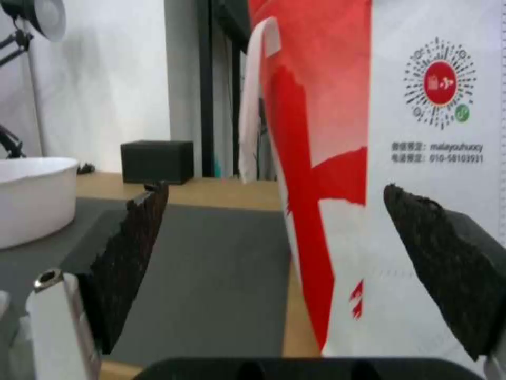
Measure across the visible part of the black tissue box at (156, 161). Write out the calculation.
Actual span ≈ 22.9 cm
Opposite edges: (122, 161), (193, 162)
Span in pixels = √((193 − 122)² + (162 − 161)²) = 71 px
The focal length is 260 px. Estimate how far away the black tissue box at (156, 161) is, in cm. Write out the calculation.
Depth = focal length × actual span / span in pixels = 260 × 22.9 / 71 = 83.9 cm
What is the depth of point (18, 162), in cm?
58.4
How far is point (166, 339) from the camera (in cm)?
29.4
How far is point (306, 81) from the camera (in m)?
0.20
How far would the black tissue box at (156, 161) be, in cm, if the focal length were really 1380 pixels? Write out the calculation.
Depth = focal length × actual span / span in pixels = 1380 × 22.9 / 71 = 445.1 cm
